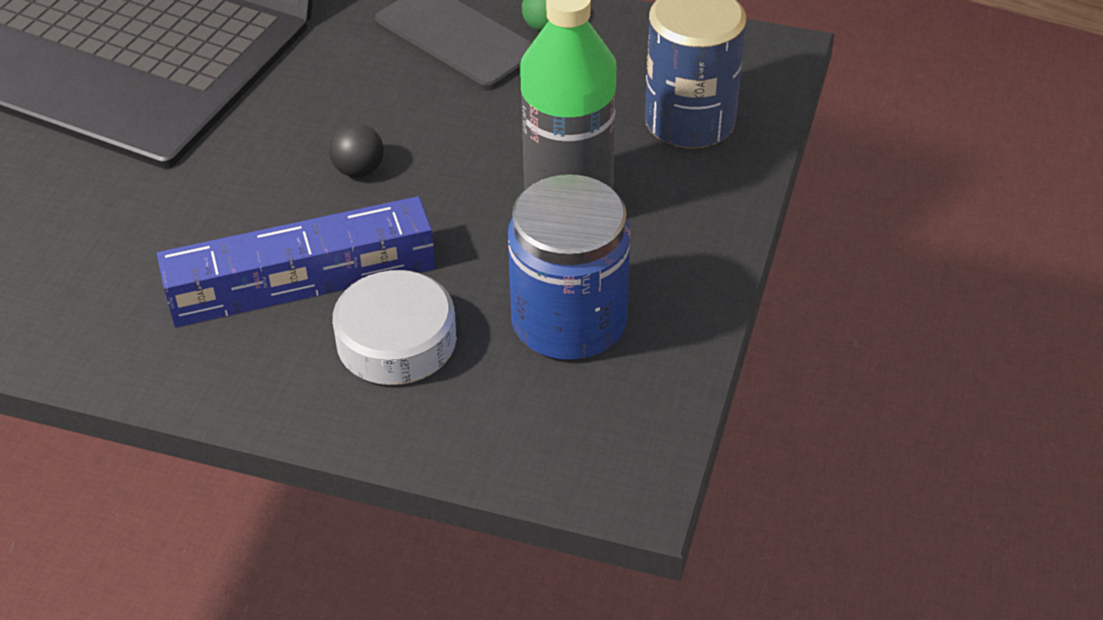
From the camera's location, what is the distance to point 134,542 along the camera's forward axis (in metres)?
2.15

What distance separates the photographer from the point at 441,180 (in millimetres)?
1242

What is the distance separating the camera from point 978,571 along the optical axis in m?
2.10

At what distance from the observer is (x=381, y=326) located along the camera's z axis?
1088mm

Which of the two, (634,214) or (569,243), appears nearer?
(569,243)

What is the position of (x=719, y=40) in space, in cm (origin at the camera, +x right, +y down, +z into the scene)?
(12.7, -20.4, 118.7)

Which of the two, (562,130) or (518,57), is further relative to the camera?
(518,57)

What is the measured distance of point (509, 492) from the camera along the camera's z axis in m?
1.03

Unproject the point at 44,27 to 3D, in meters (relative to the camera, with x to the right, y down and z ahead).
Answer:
(-0.439, -0.244, 1.360)

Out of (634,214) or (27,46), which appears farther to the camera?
(27,46)

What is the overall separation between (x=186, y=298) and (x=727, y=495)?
1217 millimetres

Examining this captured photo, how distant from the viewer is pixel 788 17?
115.78 inches

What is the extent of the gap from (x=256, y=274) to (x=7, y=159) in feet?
0.93

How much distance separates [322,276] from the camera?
45.04 inches

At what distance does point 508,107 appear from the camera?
1302mm

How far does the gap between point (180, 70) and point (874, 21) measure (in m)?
1.88

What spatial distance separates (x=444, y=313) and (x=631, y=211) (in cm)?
19.8
